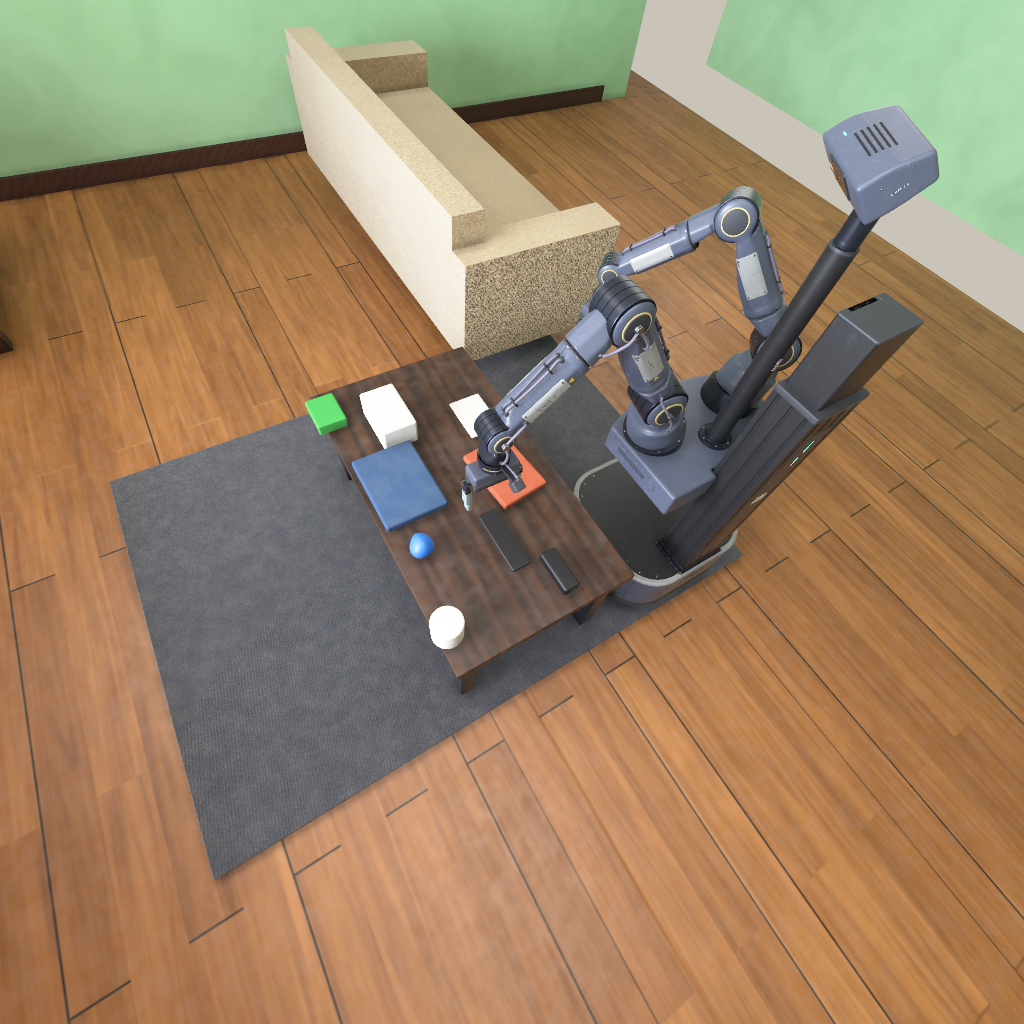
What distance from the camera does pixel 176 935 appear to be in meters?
1.25

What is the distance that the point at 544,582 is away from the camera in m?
1.37

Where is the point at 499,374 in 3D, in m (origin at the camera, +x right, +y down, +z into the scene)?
(-0.058, -0.634, 2.314)

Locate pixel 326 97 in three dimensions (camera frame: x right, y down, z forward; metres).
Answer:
(-0.837, -1.870, 2.262)

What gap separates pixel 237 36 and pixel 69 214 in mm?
1296

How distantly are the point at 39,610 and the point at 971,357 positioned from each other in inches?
170.41

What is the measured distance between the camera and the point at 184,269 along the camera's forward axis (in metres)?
2.52

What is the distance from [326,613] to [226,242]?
2.21m

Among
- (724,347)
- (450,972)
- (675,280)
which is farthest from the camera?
(675,280)

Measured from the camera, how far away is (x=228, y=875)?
131.6 cm

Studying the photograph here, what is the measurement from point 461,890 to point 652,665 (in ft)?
2.83

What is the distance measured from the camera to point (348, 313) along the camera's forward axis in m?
2.46

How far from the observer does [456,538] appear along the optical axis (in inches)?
55.55

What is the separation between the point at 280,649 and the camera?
1602 millimetres

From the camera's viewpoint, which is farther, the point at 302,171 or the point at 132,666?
the point at 302,171

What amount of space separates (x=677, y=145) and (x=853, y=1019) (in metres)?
4.70

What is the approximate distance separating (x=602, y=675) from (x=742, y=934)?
74.5 centimetres

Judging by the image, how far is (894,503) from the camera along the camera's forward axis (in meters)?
2.16

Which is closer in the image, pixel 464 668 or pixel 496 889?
pixel 464 668

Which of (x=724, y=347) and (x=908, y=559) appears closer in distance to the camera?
(x=908, y=559)

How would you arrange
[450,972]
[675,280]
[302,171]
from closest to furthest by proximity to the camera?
[450,972]
[675,280]
[302,171]

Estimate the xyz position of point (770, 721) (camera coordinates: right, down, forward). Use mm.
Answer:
(847, 686, 1643)

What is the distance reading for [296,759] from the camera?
4.756ft
